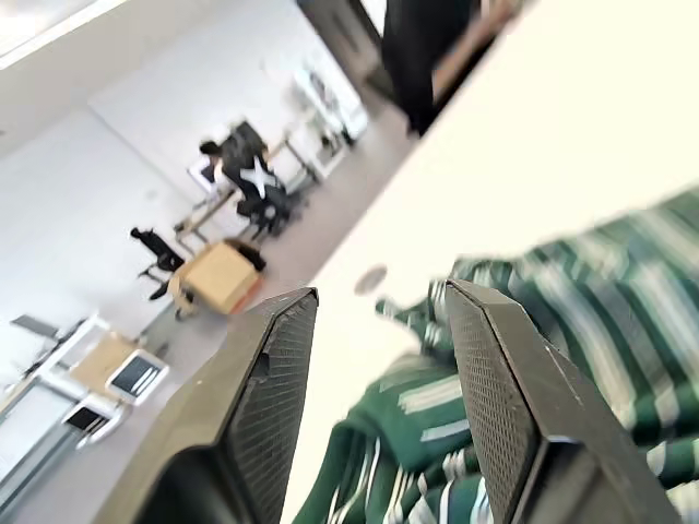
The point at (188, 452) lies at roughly 51mm from the camera.
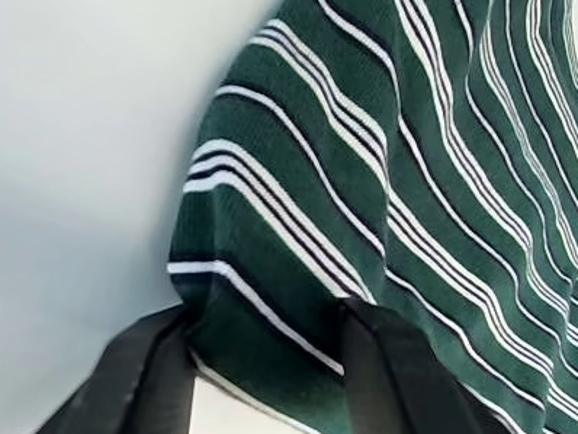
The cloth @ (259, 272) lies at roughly 95mm from the camera.
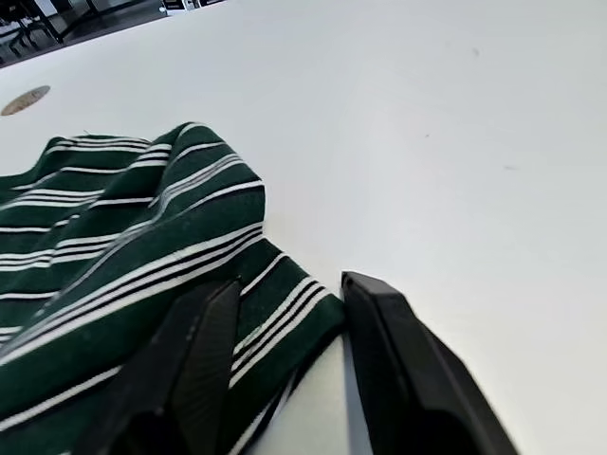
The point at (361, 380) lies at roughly 79mm from the camera.
